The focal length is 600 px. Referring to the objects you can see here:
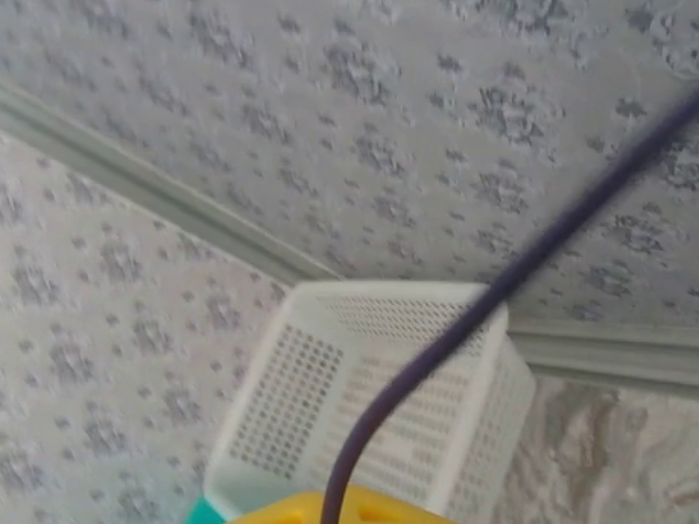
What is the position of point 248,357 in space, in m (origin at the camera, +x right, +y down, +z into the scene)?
(-0.121, 0.115, 0.700)

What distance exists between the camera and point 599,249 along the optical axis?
41.7cm

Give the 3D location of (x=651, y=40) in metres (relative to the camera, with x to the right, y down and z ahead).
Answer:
(0.118, -0.087, 0.242)

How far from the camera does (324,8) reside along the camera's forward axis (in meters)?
0.29

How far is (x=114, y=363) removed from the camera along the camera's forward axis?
0.61 m

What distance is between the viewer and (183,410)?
25.71 inches

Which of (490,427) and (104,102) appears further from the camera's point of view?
(104,102)

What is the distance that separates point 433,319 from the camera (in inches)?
21.15

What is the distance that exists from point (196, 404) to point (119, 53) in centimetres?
39.7

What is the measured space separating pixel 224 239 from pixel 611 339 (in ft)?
1.35

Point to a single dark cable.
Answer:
(423,365)

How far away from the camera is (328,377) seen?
0.71 m

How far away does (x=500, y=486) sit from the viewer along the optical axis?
472 millimetres

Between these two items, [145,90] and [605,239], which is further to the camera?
[145,90]

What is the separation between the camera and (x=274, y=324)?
27.67 inches

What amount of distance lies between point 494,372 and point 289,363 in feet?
1.10

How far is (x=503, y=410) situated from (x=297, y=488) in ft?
1.05
